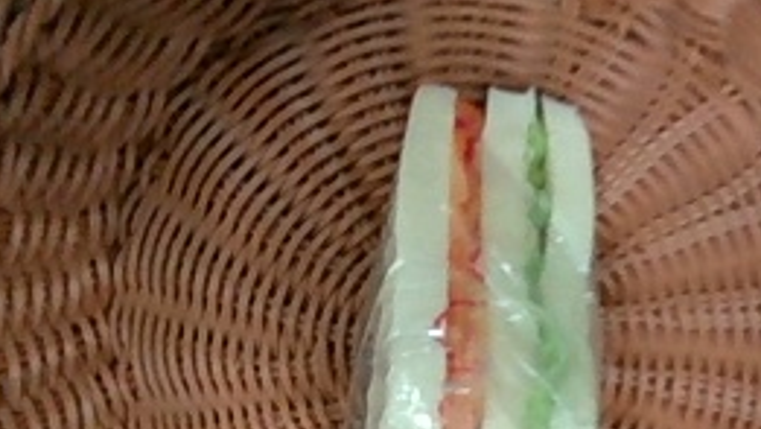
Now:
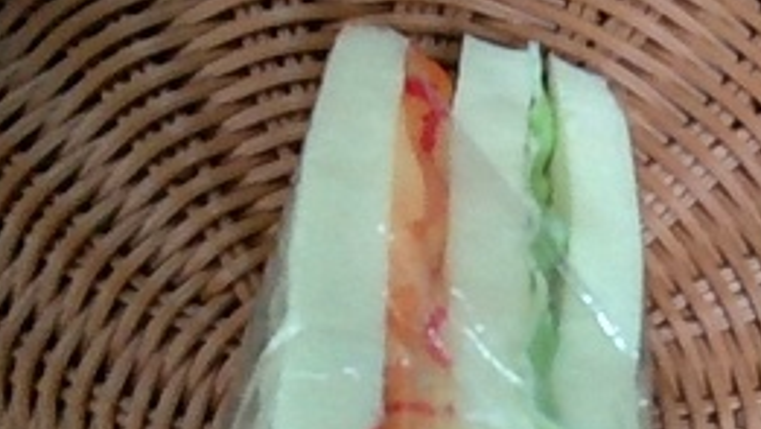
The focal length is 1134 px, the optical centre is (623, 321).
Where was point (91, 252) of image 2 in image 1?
[278, 228]
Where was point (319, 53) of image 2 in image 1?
[404, 101]
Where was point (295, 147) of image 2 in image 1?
[394, 159]
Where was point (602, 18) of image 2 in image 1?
[573, 69]
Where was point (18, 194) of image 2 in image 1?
[234, 195]
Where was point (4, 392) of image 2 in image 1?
[232, 314]
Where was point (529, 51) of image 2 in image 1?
[528, 94]
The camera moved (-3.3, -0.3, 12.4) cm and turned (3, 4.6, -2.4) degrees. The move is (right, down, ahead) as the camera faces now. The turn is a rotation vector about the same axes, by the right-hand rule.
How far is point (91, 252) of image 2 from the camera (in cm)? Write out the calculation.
In image 1: (278, 228)
Lens distortion: small
Without the rotation = (278, 228) rotated by (-3, -4.6, 2.4) degrees = (180, 269)
Shift in x = 180 − 91 = 89 px
Pixels from centre = 180 − 623 = -443 px
Depth = (focal length × move right − pixels from centre × move ahead) ÷ shift = (1134 × (-3.3) − (-443) × 12.4) ÷ 89 = (-3742.2 − (-5493.2)) ÷ 89 = 1751 ÷ 89 = 19.7 cm
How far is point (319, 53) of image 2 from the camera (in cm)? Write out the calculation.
In image 1: (404, 101)
Lens distortion: small
Without the rotation = (404, 101) rotated by (-3, -4.6, 2.4) degrees = (319, 148)
Shift in y = 148 − 53 = 95 px
Pixels from centre = 148 − 321 = -173 px
Depth = (focal length × move down − pixels from centre × move ahead) ÷ shift = (1134 × (-0.3) − (-173) × 12.4) ÷ 95 = (-340.2 − (-2145.2)) ÷ 95 = 1805 ÷ 95 = 19.0 cm
